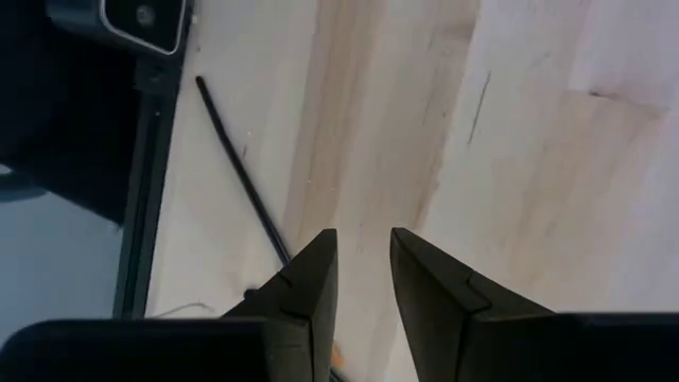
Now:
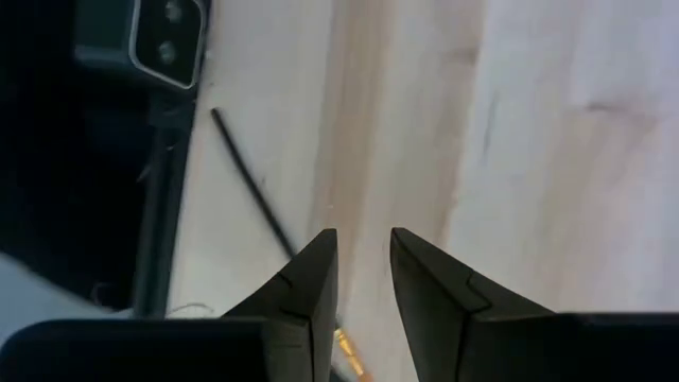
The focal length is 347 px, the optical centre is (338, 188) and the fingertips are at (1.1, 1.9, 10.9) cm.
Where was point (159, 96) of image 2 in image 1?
[146, 60]
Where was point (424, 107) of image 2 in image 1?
[412, 85]
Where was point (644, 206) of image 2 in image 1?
[639, 201]
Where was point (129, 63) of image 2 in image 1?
[102, 26]
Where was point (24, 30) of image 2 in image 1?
out of view
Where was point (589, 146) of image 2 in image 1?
[585, 135]
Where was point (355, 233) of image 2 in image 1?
[333, 210]
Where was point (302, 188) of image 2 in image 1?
[283, 162]
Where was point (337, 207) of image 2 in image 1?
[317, 183]
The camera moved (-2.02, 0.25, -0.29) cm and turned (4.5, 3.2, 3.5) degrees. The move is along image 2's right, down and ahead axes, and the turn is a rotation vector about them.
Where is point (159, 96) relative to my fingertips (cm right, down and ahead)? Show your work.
Match in image 1: (146, 60)
Lens distortion: small
Corrected for the turn = (146, 60) rotated by (-4.5, -3.2, -3.5) degrees = (118, 99)
Disparity in x = 118 - 159 = -41 px
Pixels from centre = 118 - 338 = -220 px
Depth = (focal length * move right - pixels from centre * move ahead) / disparity = (347 * (-2.02) - (-220) * (-0.29)) / (-41) = (-700.94 - 63.8) / (-41) = -764.74 / (-41) = 18.7 cm
Right of the camera = (x - centre x) * depth / focal length = (159 - 338) * 18.7 / 347 = -9.6 cm
Down from the camera = (y - centre y) * depth / focal length = (96 - 188) * 18.7 / 347 = -5.0 cm
From the fingertips = (right, down, depth) - fingertips = (-9.6, -5.0, 18.7) - (1.1, 1.9, 10.9) = (-10.7, -6.9, 7.8) cm
Between the fingers? no
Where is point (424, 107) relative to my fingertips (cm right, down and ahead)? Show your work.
Match in image 1: (412, 85)
Lens distortion: small
Corrected for the turn = (412, 85) rotated by (-4.5, -3.2, -3.5) degrees = (385, 111)
Disparity in x = 385 - 424 = -39 px
Pixels from centre = 385 - 338 = 47 px
Depth = (focal length * move right - pixels from centre * move ahead) / disparity = (347 * (-2.02) - 47 * (-0.29)) / (-39) = (-700.94 - (-13.63)) / (-39) = -687.31 / (-39) = 17.6 cm
Right of the camera = (x - centre x) * depth / focal length = (424 - 338) * 17.6 / 347 = 4.4 cm
Down from the camera = (y - centre y) * depth / focal length = (107 - 188) * 17.6 / 347 = -4.1 cm
From the fingertips = (right, down, depth) - fingertips = (4.4, -4.1, 17.6) - (1.1, 1.9, 10.9) = (3.3, -6.0, 6.7) cm
Between the fingers? no
